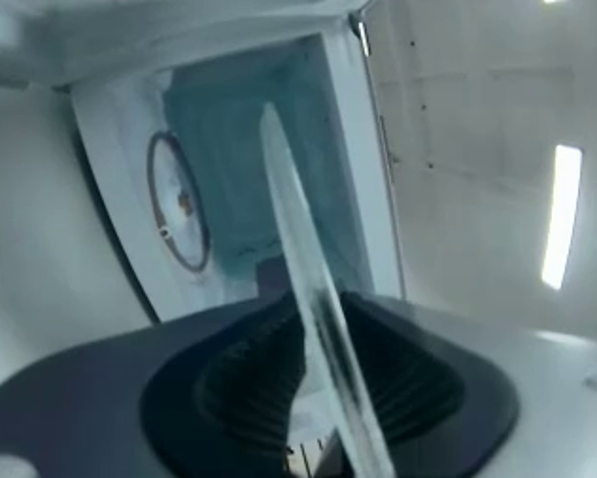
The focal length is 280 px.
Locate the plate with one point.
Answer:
(312,271)

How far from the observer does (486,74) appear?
2.51m

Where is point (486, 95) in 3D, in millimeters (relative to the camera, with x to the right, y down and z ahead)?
(2256, -1587, 2659)

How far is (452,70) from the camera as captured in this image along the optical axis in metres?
2.99

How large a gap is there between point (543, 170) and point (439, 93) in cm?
191.8

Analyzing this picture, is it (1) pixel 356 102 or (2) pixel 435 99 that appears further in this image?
(2) pixel 435 99

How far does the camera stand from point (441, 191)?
4.36 m

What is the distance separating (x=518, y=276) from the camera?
10.535ft

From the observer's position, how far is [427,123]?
3.99 m

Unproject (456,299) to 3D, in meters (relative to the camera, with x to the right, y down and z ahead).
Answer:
(2.124, 0.917, 3.694)

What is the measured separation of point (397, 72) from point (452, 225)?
9.151ft

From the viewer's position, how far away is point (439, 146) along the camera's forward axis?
3.95 metres

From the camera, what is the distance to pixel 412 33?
3361 mm

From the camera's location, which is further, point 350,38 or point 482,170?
point 482,170

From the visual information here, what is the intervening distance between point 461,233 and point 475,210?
581 millimetres

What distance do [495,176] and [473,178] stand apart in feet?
1.43

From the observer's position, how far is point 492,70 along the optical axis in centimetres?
240.1

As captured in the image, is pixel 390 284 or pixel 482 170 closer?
pixel 390 284
